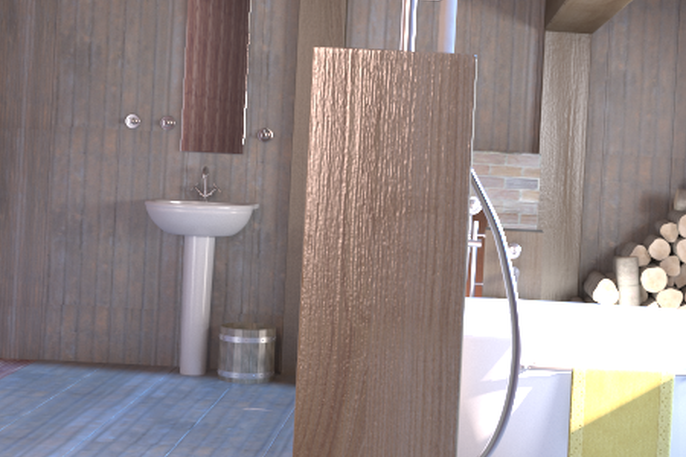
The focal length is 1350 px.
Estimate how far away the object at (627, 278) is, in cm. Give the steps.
Opposite edges: (626, 255), (630, 306)
True size ~ 26.6 cm
Apparent size = sqrt((630 - 626)**2 + (306 - 255)**2) = 51 px
Depth = focal length * true size / apparent size = 1350 * 26.6 / 51 = 704.1 cm
